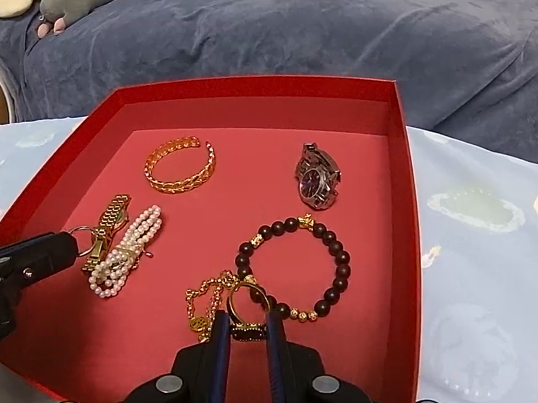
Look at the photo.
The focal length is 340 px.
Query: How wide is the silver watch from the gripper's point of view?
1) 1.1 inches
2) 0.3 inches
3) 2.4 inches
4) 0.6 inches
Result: 1)
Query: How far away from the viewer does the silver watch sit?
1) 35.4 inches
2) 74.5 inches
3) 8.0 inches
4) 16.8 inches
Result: 3)
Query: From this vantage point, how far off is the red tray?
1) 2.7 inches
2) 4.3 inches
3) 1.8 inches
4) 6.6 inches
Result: 4)
